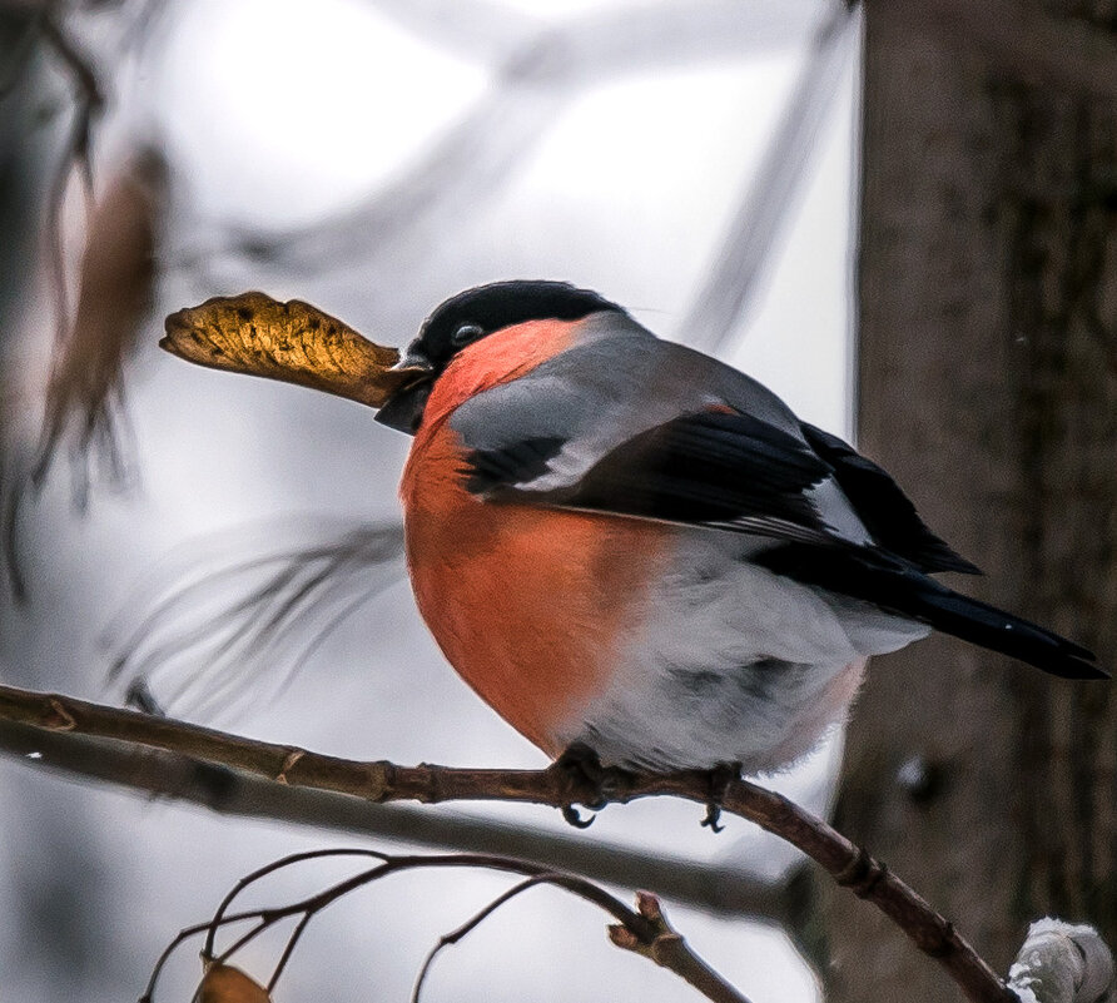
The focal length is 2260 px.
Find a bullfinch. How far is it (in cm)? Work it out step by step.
Location: (658, 542)
Endpoints: (387, 402), (1093, 678)
Span in pixels = √((1093 - 387)² + (678 - 402)²) = 758 px
Real span ≈ 14.0 cm
Depth = focal length × real span / span in pixels = 2260 × 14.0 / 758 = 41.7 cm
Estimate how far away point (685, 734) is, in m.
0.42
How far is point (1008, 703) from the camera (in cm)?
46.1
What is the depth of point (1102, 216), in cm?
46.9
